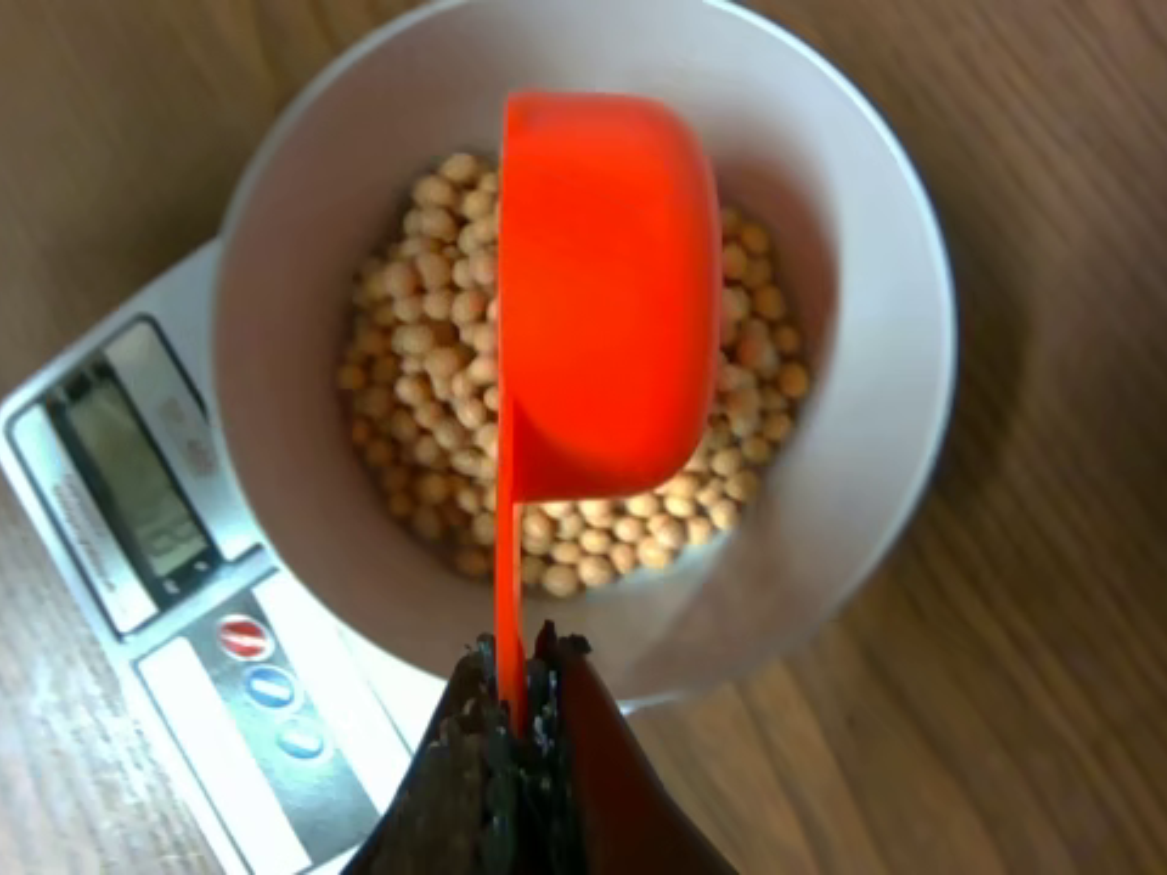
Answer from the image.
Need the closer of the bowl @ [402, 105] and the display @ [149, 501] to the camera. Use a full sentence.
Out of the bowl @ [402, 105] and the display @ [149, 501], closest to the camera is the bowl.

In the real world, how long is the display @ [149, 501]? A rough figure will do. Tell me briefly.
Lengthwise, the display @ [149, 501] comes in at around 50 millimetres.

